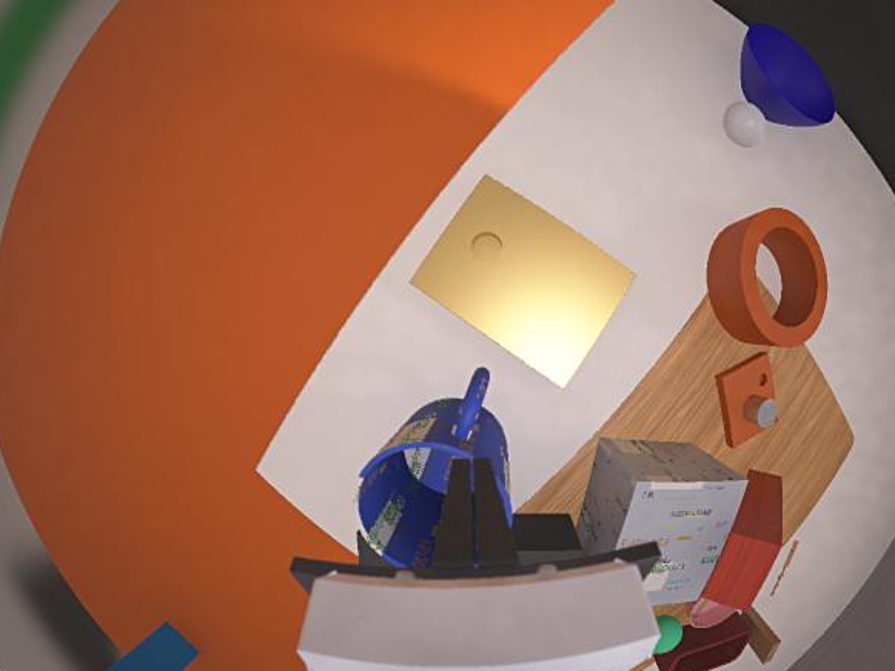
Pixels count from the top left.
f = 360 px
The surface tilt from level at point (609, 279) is 0 deg.
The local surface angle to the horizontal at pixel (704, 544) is 0 deg.
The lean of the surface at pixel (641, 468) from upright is 0 deg.
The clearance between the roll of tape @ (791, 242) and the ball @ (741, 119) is 6.6 centimetres.
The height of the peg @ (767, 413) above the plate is 2.2 centimetres.
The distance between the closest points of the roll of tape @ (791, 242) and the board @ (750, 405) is 0.7 centimetres.
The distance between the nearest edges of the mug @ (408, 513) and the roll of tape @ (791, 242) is 18.4 centimetres.
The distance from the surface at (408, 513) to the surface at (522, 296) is 16.5 centimetres.
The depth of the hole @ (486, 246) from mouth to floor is 1.1 centimetres.
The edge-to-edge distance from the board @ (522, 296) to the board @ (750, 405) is 11.0 centimetres.
